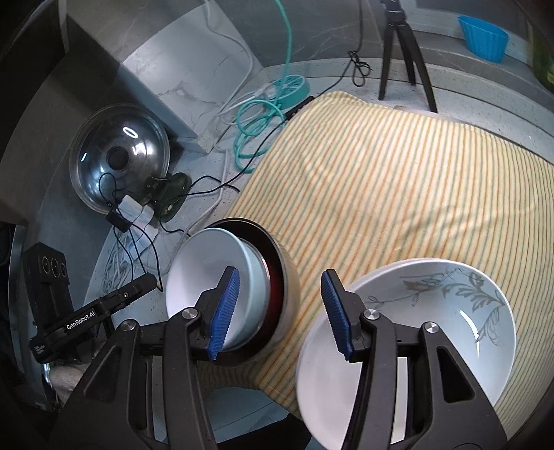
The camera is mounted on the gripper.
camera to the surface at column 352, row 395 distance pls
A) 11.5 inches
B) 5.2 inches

B) 5.2 inches

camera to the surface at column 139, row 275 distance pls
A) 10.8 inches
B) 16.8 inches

B) 16.8 inches

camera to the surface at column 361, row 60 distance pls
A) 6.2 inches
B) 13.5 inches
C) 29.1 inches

B) 13.5 inches

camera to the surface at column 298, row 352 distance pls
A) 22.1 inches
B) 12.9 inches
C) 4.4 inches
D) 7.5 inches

D) 7.5 inches

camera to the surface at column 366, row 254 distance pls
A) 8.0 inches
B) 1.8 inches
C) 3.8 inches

A) 8.0 inches

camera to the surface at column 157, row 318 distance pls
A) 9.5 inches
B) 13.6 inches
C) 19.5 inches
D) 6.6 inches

B) 13.6 inches

